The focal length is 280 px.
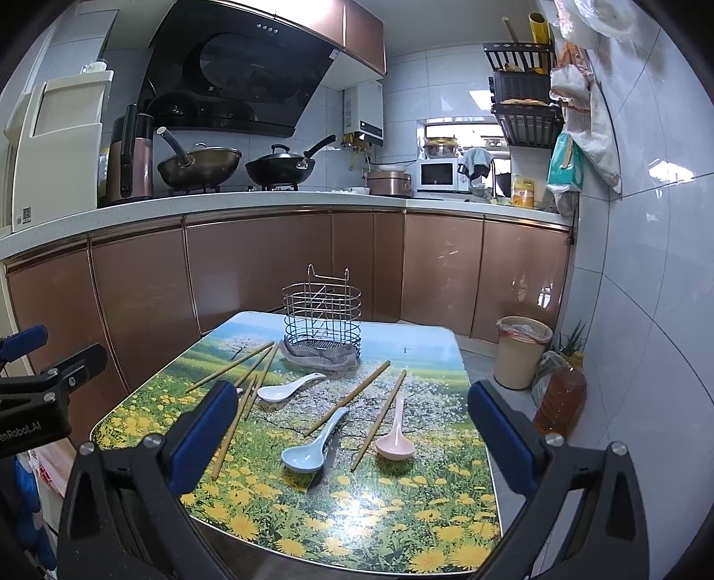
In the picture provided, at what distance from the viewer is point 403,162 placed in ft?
6.160

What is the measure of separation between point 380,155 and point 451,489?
218.7 centimetres

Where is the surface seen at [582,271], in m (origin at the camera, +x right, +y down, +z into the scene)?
(0.930, -0.119, 0.822)

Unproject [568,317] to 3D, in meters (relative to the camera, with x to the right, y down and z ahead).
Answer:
(0.916, 0.073, 0.901)

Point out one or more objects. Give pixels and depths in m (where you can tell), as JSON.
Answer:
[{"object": "oil bottle", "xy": [558, 399], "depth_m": 0.717}, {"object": "white spoon", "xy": [286, 389], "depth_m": 0.427}, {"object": "peach spoon", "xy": [395, 440], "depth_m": 0.327}, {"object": "wire utensil basket", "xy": [322, 317]}, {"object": "beige bin", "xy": [522, 350], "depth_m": 1.007}, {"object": "light blue spoon", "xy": [313, 449], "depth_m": 0.308}]

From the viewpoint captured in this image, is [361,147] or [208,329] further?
[361,147]

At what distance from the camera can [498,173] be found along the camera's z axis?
1583 mm

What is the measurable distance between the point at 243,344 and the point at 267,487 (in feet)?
1.259

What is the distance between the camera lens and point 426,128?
1.778 meters

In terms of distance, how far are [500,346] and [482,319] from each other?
24.2 cm

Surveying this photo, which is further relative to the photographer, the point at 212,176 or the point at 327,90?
the point at 327,90

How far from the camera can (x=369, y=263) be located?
127.7 centimetres

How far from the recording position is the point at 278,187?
44.76 inches

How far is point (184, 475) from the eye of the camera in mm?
61

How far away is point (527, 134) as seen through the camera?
3.681ft

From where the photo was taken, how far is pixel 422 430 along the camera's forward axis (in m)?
0.353

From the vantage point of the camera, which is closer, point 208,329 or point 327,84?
point 208,329

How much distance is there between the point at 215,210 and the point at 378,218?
804 mm
